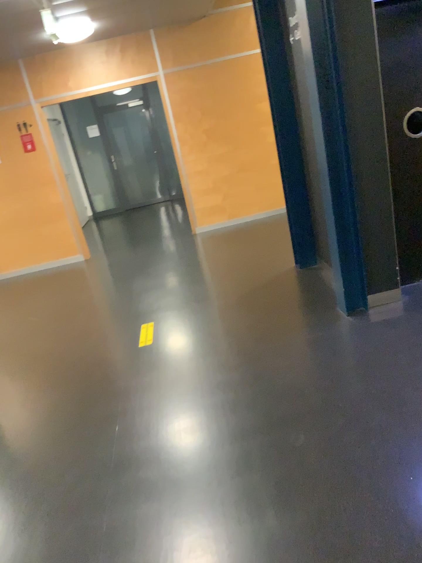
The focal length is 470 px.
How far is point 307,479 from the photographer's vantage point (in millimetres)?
1878

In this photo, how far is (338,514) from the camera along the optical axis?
169 cm

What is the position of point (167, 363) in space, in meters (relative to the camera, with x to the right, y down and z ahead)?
(-0.28, 0.57, 3.06)

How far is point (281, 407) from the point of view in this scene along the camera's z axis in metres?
2.36

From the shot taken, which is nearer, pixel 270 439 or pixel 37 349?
pixel 270 439

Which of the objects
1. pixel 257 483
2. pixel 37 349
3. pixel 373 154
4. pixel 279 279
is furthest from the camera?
pixel 279 279

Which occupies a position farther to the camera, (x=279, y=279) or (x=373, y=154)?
(x=279, y=279)

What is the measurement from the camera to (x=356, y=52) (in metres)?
2.71

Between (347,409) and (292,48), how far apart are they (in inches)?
104

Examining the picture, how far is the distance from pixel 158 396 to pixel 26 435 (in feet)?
2.47

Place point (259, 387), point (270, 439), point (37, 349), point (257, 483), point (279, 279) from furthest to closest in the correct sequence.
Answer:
1. point (279, 279)
2. point (37, 349)
3. point (259, 387)
4. point (270, 439)
5. point (257, 483)

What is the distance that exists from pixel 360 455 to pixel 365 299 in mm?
1431

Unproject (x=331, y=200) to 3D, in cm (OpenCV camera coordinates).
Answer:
(77, -47, 296)

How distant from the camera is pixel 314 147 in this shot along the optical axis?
3.08m

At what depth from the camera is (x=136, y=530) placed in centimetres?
183

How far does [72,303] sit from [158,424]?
2.54 metres

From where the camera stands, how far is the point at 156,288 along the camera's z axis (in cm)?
450

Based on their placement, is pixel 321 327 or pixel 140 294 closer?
pixel 321 327

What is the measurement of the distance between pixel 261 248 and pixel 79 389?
2624 millimetres

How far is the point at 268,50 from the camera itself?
369 centimetres

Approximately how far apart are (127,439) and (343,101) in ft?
7.38

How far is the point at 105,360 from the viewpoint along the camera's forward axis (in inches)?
129

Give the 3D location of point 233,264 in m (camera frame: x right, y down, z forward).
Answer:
(0.23, -0.11, 4.63)
